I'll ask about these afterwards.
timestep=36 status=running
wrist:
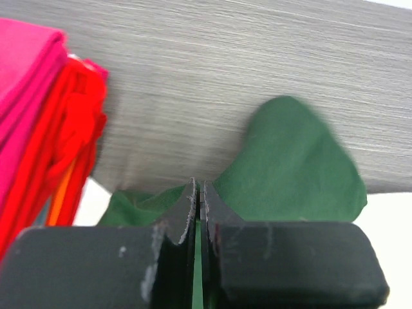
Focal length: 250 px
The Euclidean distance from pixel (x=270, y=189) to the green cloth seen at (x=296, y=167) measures 1.6 in.
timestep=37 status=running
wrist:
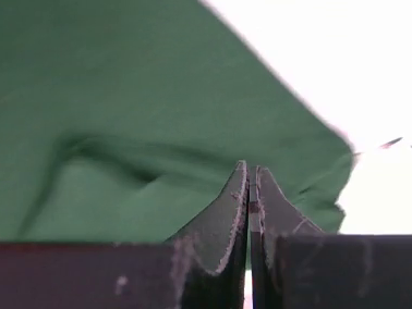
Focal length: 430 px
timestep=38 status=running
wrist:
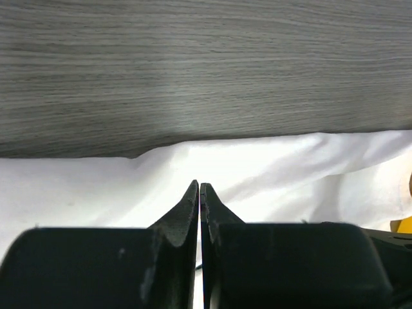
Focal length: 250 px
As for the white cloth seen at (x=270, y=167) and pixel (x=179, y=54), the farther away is the white cloth seen at (x=270, y=167).
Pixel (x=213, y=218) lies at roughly 3.5 in from the camera.
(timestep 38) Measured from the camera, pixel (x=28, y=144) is 5.7 in away.
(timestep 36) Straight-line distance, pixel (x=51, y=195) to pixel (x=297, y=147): 9.8 in.
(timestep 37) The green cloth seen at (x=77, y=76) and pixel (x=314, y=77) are 5.1 in apart.
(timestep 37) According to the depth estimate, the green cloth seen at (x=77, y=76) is 8.5 in from the camera.
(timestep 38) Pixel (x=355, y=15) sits 8.2 in from the camera.
